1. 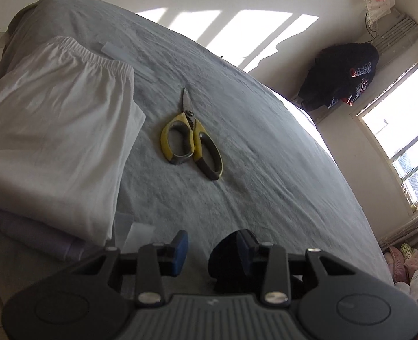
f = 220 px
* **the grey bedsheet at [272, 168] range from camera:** 0.44 m.
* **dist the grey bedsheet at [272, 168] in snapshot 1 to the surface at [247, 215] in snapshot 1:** 0.19 m.
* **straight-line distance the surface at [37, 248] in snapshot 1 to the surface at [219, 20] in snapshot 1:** 1.53 m.
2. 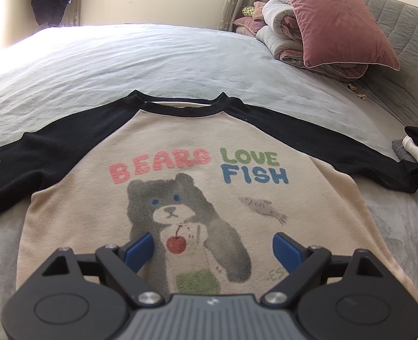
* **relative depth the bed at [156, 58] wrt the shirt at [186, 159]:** 0.28 m.
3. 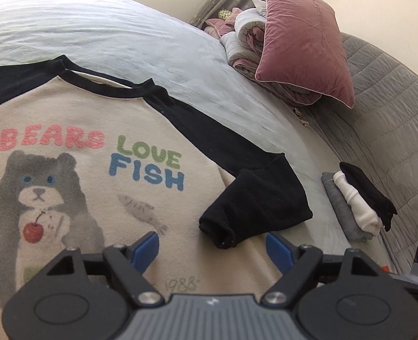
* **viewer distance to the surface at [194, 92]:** 0.42 m.
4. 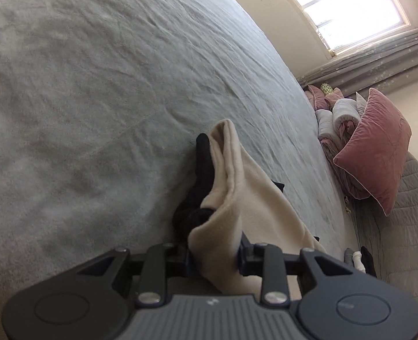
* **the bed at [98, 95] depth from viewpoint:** 0.14 m.
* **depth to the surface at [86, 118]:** 0.12 m.
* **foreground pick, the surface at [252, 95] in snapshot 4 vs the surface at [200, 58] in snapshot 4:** The surface at [200, 58] in snapshot 4.
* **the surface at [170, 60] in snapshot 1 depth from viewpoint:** 0.43 m.
